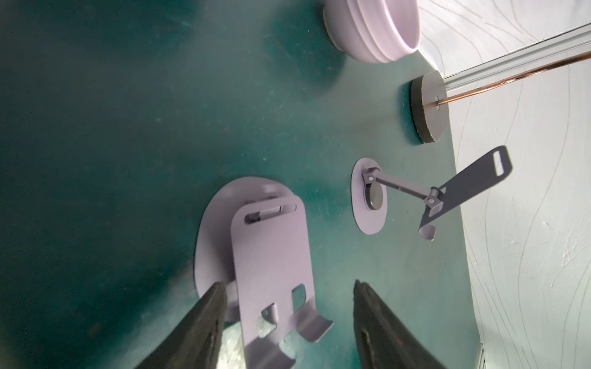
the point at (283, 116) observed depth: 163 mm.
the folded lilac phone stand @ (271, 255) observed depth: 124 mm.
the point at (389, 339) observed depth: 63 mm.
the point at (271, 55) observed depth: 160 mm.
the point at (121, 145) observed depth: 94 mm.
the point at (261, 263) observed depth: 118 mm.
